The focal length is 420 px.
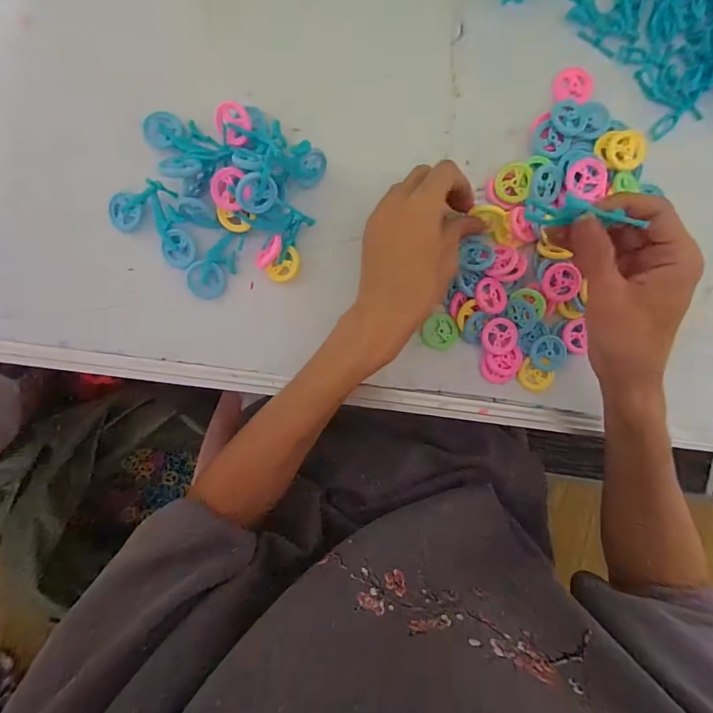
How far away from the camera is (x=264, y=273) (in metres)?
0.342

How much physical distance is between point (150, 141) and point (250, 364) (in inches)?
7.45

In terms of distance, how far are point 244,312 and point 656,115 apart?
1.224ft

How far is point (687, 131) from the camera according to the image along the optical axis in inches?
13.81

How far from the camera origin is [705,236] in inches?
13.96

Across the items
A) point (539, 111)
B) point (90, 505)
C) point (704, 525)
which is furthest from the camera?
point (704, 525)

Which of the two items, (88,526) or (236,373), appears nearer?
(236,373)

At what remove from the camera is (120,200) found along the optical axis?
0.327 m

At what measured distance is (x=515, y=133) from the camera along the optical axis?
340mm

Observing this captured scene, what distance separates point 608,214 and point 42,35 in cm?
43.1

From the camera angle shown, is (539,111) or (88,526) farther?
(88,526)

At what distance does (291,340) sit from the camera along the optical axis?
351mm

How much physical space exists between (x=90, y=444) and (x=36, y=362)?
0.294 metres

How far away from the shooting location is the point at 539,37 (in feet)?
1.112

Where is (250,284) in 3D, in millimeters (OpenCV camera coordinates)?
(-87, -58, 344)

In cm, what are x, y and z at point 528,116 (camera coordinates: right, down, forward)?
(13.8, -19.2, 33.6)

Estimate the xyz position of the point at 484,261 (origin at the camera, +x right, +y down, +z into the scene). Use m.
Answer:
(0.103, -0.076, 0.338)

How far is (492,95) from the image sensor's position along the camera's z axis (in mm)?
341

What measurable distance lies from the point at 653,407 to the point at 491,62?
0.290 meters

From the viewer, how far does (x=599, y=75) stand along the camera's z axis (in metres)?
0.344

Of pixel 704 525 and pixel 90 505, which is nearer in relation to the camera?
pixel 90 505

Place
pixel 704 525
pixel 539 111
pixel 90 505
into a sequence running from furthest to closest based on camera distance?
pixel 704 525
pixel 90 505
pixel 539 111

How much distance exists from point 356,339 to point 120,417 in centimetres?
48.4
